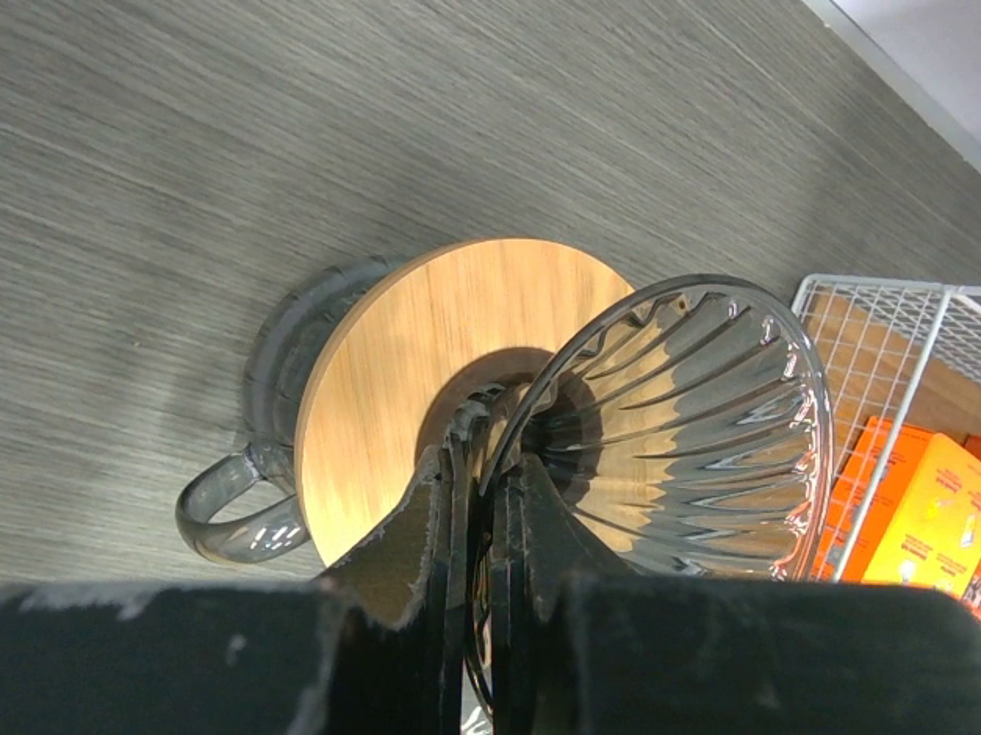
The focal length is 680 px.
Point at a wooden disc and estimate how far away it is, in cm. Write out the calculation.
Location: (398, 377)
Opposite edges: (295, 479), (551, 243)
Size in the image = √((551 - 295)² + (479 - 243)²) = 348 px
Physical size ≈ 8.7 cm
Depth = focal length × physical size / size in the image = 680 × 8.7 / 348 = 17.0 cm
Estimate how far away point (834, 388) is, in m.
0.39
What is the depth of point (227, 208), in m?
0.24
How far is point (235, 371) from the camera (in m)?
0.26
